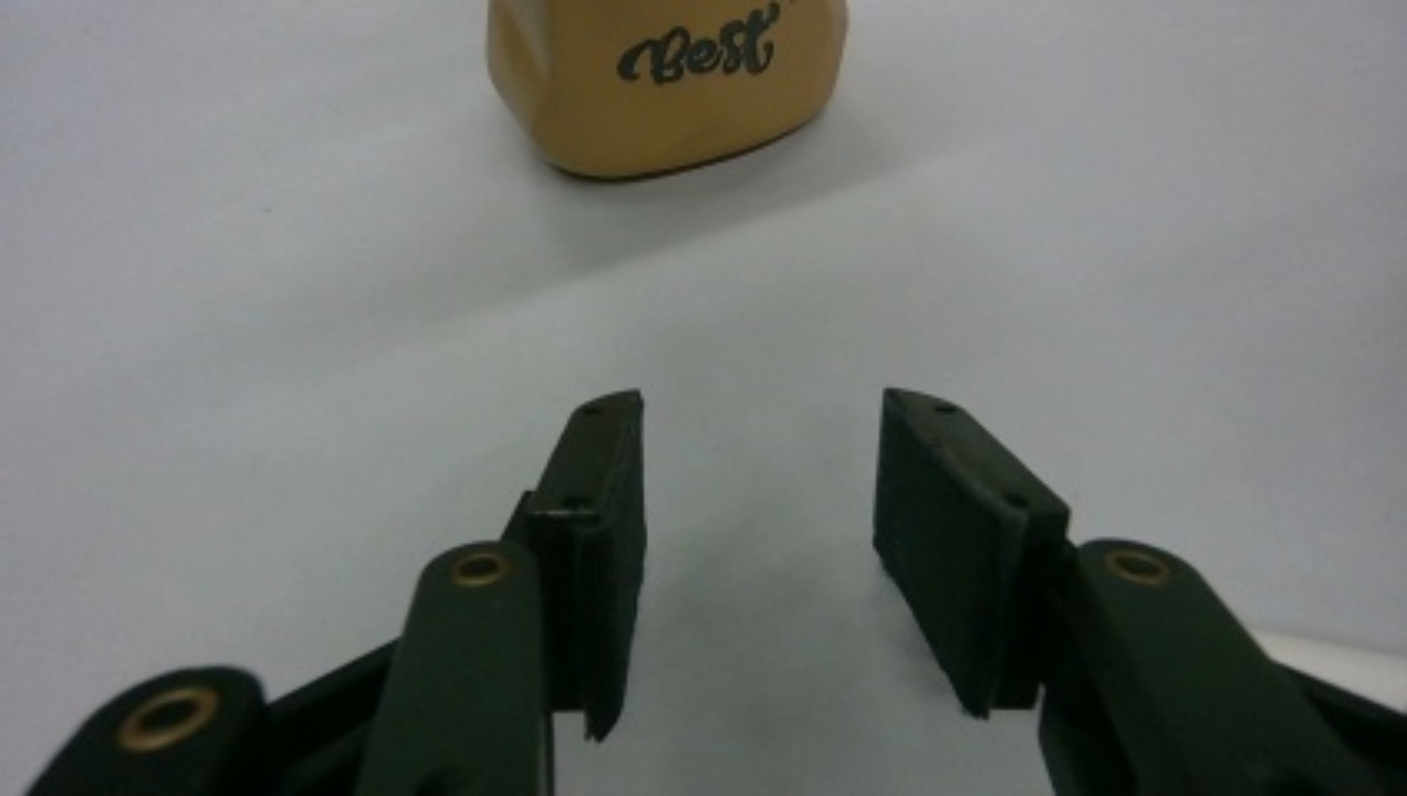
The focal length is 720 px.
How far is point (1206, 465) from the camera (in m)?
0.127
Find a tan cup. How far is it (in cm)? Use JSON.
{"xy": [648, 87], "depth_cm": 14.7}
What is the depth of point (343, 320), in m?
0.158
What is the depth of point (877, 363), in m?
0.143
